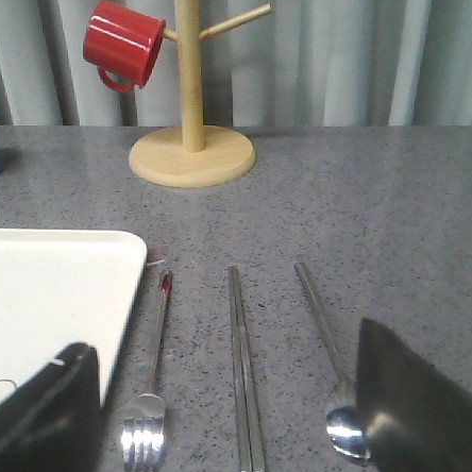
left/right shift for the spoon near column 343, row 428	69mm right.
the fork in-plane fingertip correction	50mm left; 148mm down.
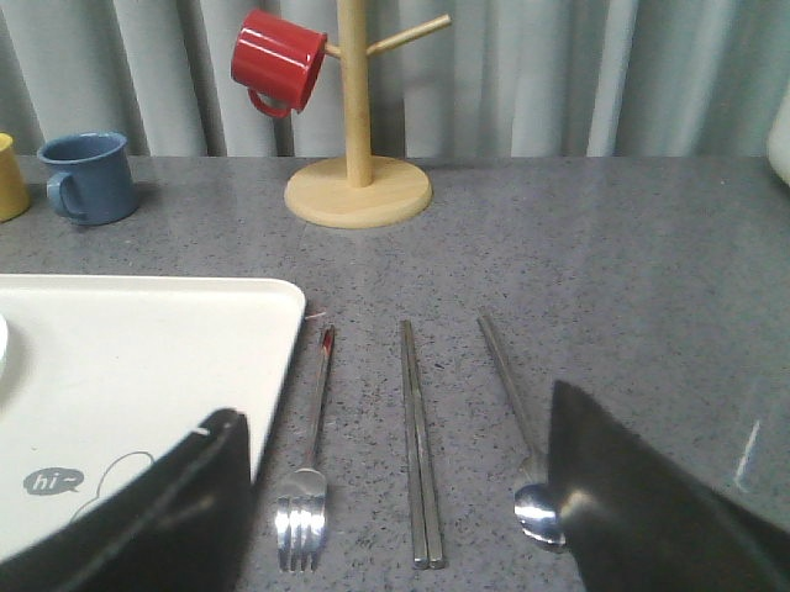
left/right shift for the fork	49mm left.
